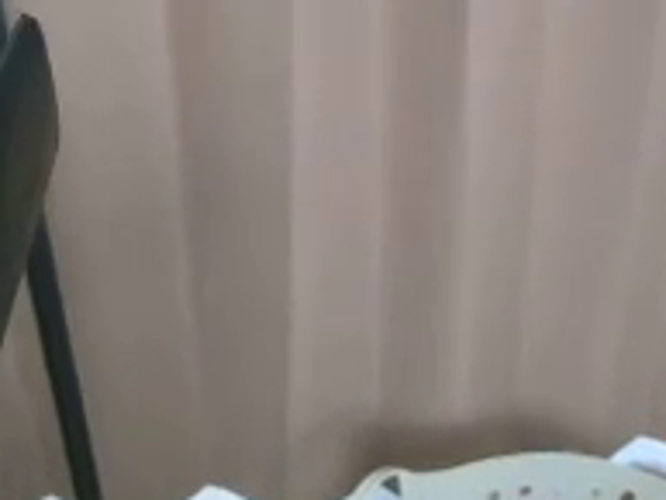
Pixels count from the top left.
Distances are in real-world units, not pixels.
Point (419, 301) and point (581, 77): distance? 30.8 cm.
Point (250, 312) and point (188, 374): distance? 13.1 cm.
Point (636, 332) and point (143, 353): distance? 54.7 cm.
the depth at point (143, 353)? 119.6 cm.
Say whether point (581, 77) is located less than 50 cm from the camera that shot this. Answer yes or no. No.
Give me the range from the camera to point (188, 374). 124.1 cm.
